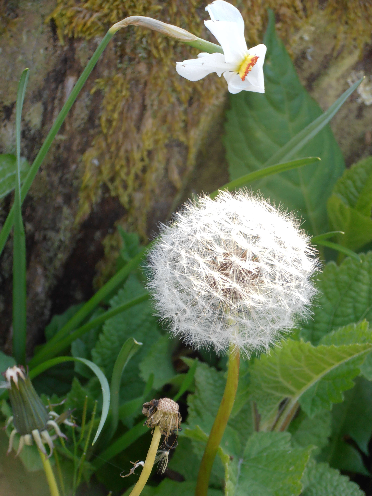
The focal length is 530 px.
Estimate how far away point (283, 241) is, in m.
0.146
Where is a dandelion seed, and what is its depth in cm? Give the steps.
Location: (231, 272)
Opposite edges: (149, 278), (316, 268)
Size in the image = sqrt((316 - 149)^2 + (278 - 268)^2) = 167 px
Real size: about 4.5 cm
Distance = focal length * real size / size in the image = 530 * 4.5 / 167 = 14.3 cm
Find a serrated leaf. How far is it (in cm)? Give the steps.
Location: (275, 132)
Opposite edges: (271, 19), (314, 233)
Size in the image = sqrt((314 - 271)^2 + (233 - 19)^2) = 218 px
Real size: about 9.1 cm
Distance = focal length * real size / size in the image = 530 * 9.1 / 218 = 22.1 cm
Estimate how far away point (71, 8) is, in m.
0.171
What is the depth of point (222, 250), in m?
0.141
